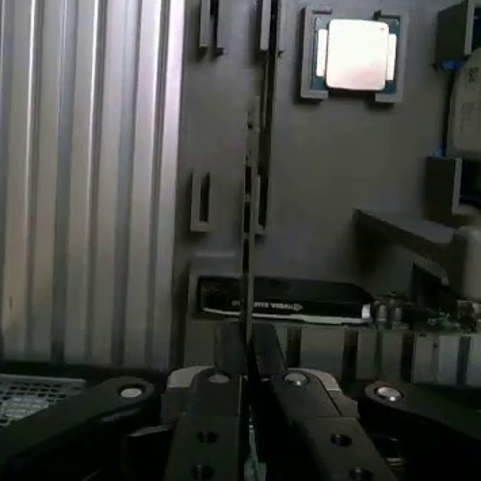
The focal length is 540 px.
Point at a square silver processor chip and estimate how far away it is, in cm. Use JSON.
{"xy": [358, 63], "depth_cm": 32.6}
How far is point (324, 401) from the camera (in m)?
0.099
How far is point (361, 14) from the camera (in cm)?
33.8
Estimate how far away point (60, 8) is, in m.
0.338
